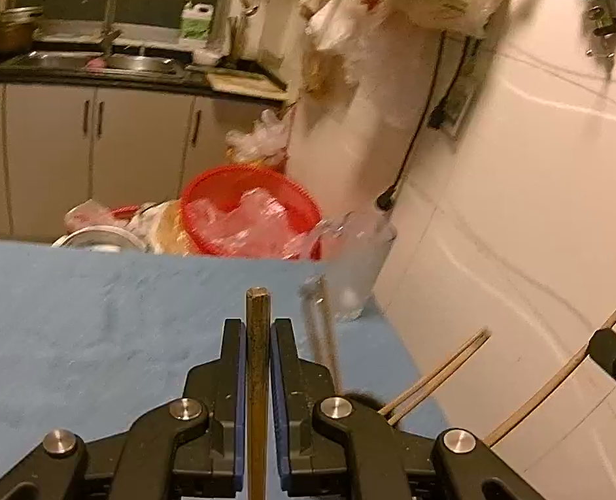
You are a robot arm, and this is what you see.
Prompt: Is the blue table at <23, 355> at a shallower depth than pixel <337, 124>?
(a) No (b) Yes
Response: b

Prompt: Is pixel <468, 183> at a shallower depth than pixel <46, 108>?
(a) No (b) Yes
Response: b

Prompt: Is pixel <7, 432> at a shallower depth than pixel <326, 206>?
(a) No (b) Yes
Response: b

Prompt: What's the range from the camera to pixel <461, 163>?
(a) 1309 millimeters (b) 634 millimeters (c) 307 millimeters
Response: b

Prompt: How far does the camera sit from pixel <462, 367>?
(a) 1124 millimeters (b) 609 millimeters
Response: b

